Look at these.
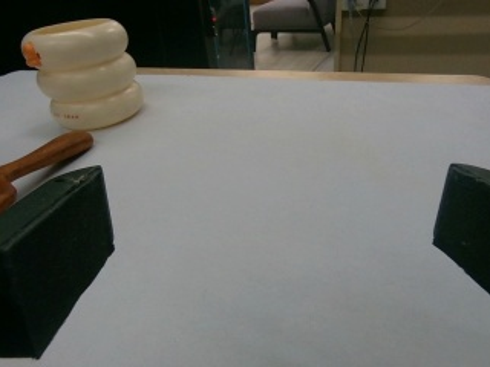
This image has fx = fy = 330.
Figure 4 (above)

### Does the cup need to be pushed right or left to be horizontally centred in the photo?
right

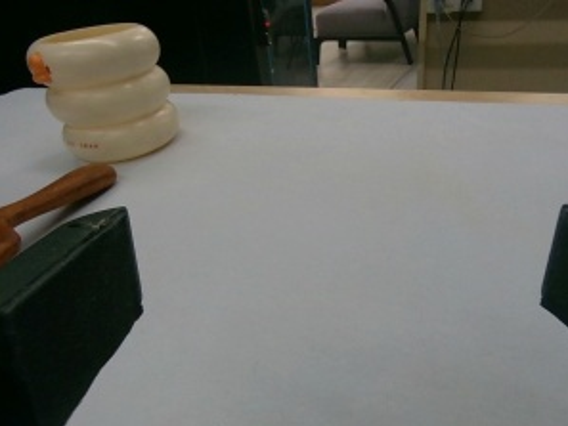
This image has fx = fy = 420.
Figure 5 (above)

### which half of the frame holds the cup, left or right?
left

